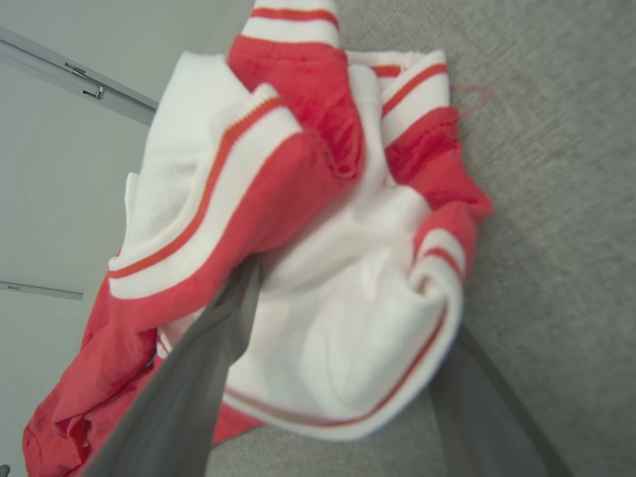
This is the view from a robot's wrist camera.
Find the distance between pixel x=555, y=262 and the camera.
roughly 0.070 m

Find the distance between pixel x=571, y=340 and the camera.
roughly 0.067 m

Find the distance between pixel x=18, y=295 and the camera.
roughly 1.211 m

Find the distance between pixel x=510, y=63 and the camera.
roughly 0.079 m

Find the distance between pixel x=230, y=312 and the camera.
roughly 0.081 m

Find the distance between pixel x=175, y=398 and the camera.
roughly 0.062 m

